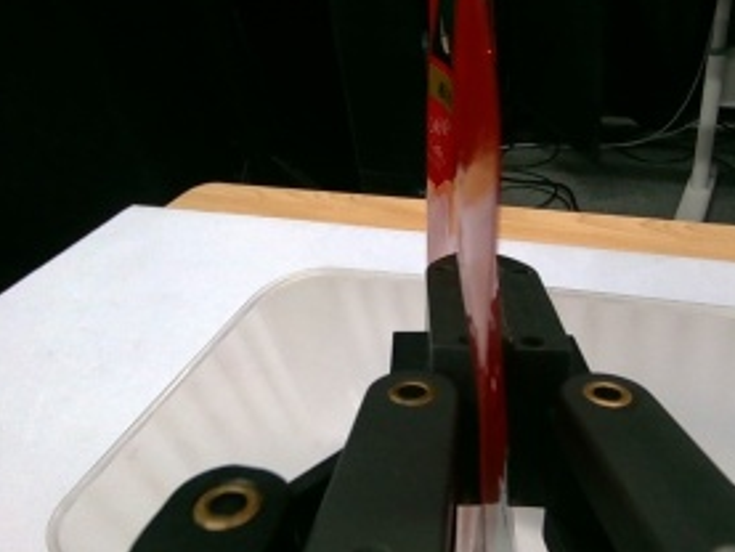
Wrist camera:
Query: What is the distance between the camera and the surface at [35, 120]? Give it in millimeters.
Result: 1122 millimeters.
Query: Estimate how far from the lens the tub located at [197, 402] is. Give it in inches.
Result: 8.1 inches.
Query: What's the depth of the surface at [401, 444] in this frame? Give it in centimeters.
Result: 6.3 centimeters.
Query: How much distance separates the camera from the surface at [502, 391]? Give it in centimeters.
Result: 7.6 centimeters.
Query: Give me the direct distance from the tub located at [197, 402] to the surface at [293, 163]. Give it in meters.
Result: 1.514 meters.
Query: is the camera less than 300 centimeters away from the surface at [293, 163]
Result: Yes.
